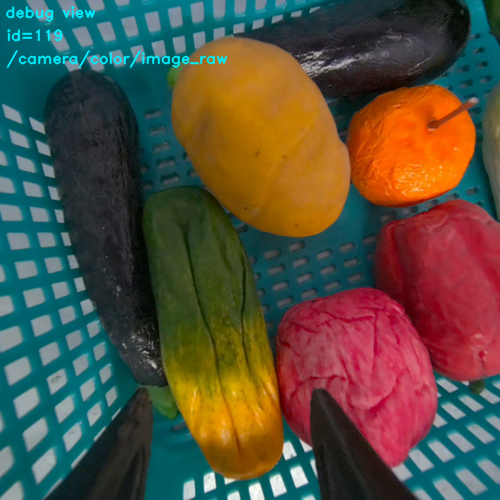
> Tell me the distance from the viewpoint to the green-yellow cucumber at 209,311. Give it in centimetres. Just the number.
11.7
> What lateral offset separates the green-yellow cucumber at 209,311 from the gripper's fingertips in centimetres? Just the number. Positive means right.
-0.9
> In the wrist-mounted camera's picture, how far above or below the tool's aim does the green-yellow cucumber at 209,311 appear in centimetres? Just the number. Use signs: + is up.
+1.2
